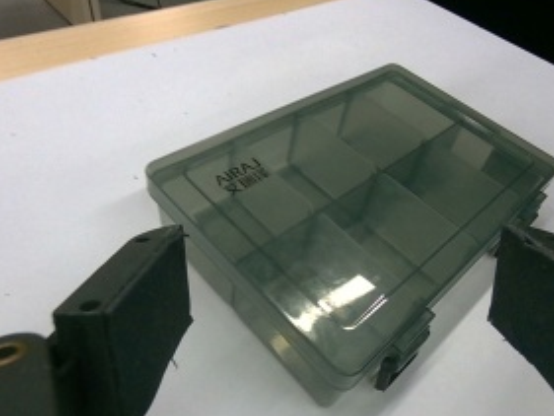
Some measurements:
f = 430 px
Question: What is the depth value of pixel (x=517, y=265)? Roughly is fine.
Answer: approximately 8 cm

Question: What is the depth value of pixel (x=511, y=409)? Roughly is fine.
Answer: approximately 19 cm

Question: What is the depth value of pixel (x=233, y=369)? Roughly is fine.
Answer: approximately 19 cm

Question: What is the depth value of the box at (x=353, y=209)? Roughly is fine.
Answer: approximately 21 cm

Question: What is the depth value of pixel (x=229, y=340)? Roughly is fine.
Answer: approximately 20 cm

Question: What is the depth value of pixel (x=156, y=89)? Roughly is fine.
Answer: approximately 33 cm

